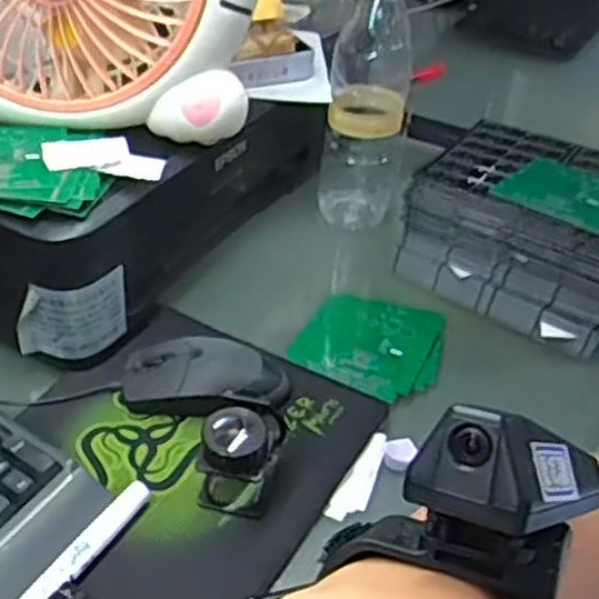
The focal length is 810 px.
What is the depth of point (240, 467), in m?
0.470
